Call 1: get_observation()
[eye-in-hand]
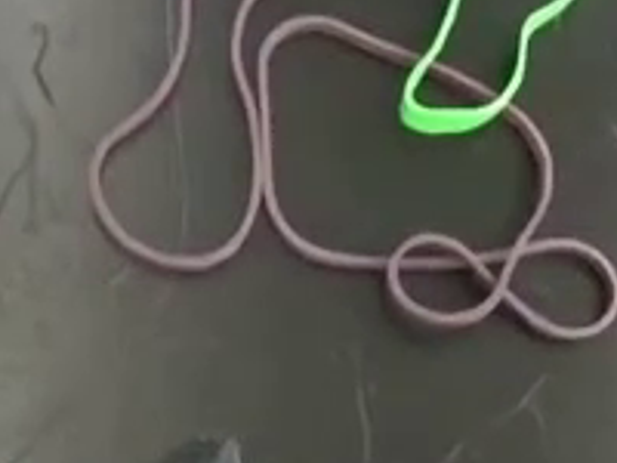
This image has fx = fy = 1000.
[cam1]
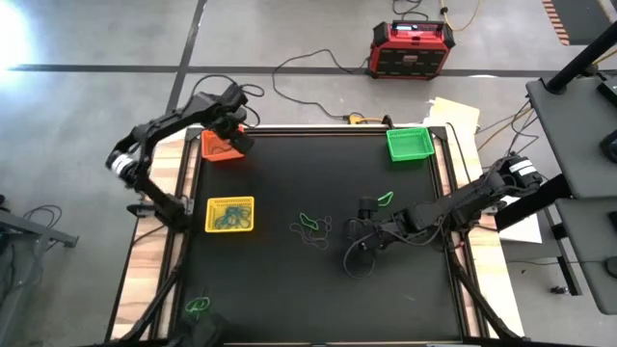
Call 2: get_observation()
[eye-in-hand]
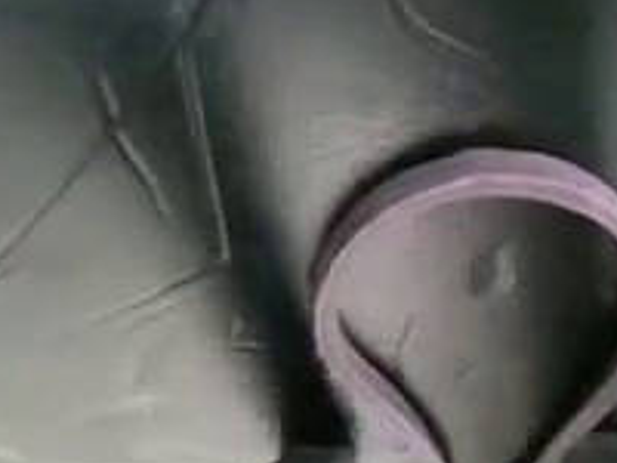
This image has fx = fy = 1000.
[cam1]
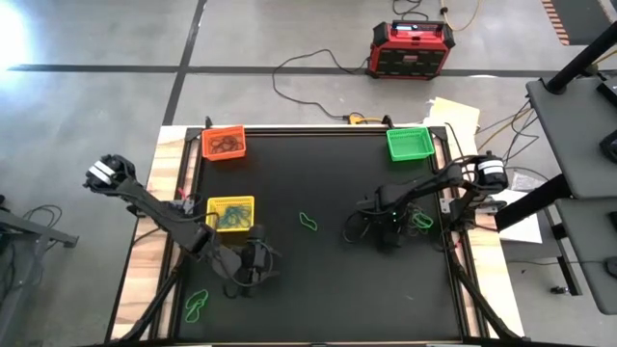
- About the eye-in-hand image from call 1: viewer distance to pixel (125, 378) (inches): 8.0
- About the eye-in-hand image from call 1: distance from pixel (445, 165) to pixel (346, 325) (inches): 1.8
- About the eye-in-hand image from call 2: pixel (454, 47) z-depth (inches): 3.5
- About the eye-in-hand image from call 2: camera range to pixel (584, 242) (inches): 4.2
